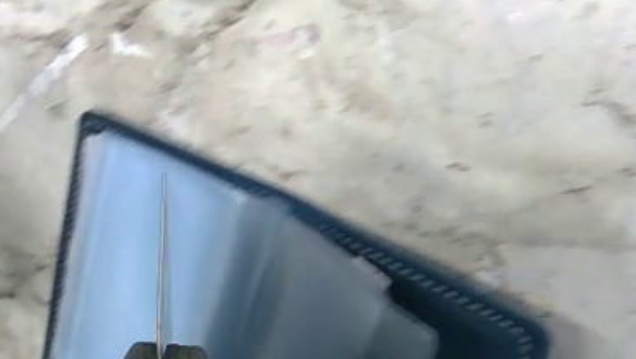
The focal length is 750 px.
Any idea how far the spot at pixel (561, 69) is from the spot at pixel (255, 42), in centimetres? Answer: 7.9 centimetres
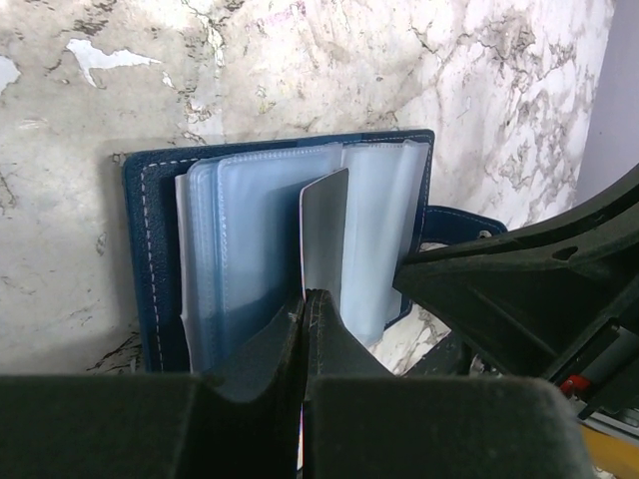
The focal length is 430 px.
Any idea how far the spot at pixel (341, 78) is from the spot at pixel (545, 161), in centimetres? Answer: 34.0 centimetres
